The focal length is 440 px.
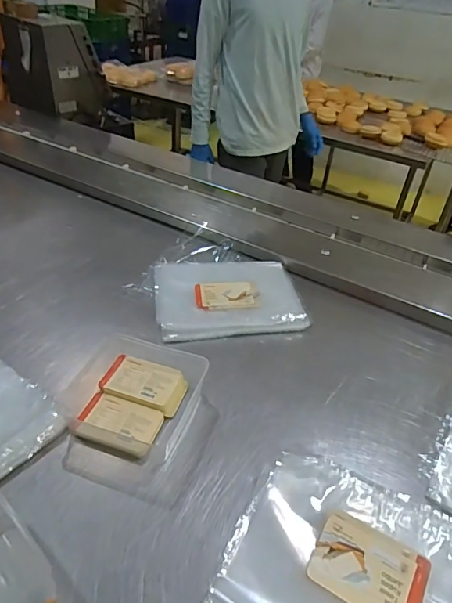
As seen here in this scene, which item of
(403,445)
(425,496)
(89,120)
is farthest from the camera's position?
(89,120)

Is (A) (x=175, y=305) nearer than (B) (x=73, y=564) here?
No

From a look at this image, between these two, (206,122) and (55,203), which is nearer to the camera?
(55,203)

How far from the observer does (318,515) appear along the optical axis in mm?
595

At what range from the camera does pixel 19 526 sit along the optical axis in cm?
59.6

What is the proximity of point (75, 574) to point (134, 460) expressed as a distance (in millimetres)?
166

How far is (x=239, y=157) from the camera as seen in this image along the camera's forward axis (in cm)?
176.9

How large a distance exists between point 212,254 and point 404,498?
27.87 inches

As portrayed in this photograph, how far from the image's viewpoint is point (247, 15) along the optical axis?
1455 mm

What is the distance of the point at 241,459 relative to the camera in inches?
27.59

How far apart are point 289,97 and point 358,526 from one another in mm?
1522

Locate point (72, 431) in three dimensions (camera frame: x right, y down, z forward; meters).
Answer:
(-0.248, 0.209, 0.711)

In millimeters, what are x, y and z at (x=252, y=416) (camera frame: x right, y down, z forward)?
(47, 198, 763)

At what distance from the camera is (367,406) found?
812 mm

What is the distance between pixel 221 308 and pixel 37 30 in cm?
147.6

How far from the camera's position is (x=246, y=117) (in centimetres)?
167.0

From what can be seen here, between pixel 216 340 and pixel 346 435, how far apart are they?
310mm

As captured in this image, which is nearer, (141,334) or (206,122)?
(141,334)

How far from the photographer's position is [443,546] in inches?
22.23

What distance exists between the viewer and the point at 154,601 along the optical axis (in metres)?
0.534

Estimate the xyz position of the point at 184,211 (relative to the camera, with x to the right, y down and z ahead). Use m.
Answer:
(-0.136, -0.293, 1.431)

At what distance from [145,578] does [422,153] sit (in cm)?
201.8

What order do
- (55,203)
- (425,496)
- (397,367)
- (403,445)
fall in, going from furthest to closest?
(55,203)
(397,367)
(403,445)
(425,496)
